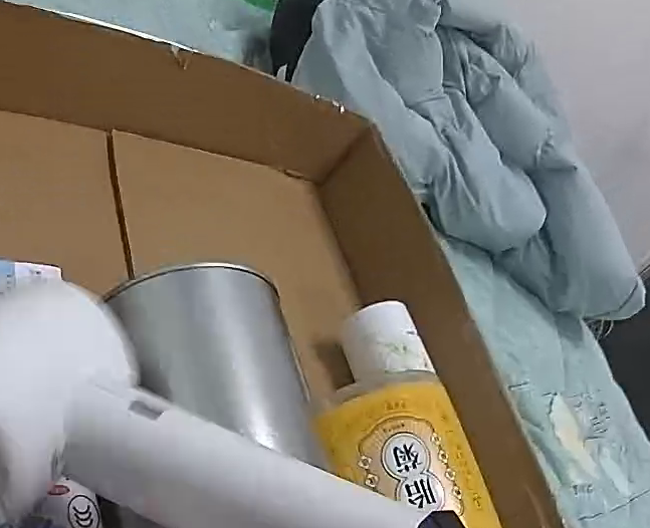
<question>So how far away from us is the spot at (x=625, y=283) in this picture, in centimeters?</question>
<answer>It's 60 centimeters away.</answer>
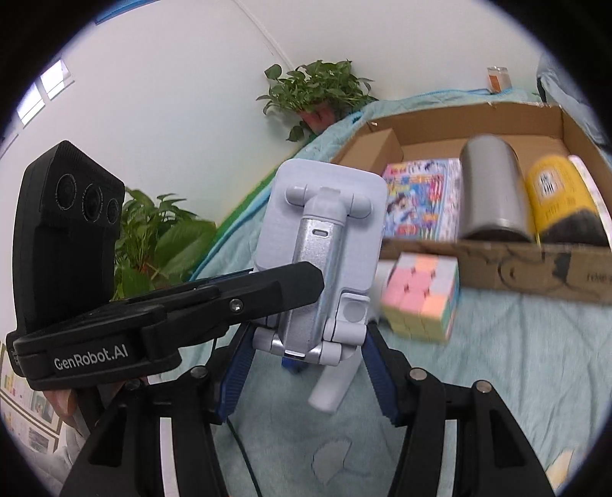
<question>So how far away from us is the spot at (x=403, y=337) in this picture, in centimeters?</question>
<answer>It's 20 centimeters away.</answer>
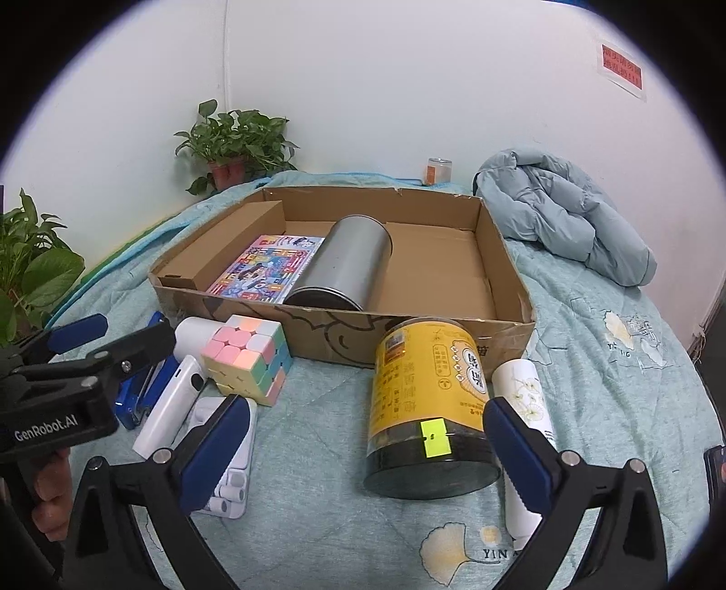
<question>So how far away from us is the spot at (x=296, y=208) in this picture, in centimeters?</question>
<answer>It's 52 centimeters away.</answer>
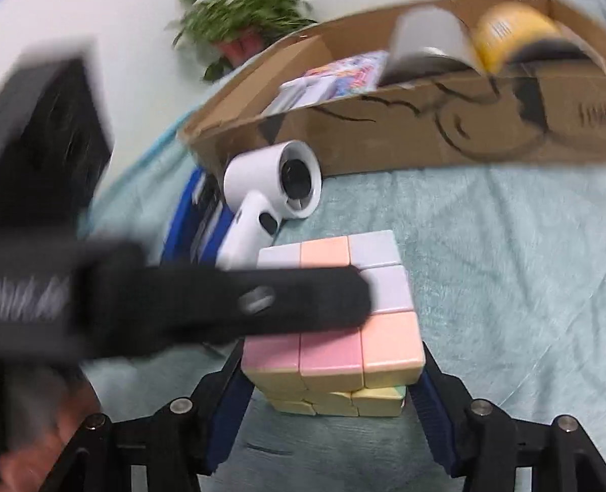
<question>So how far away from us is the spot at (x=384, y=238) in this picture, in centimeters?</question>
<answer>It's 12 centimeters away.</answer>
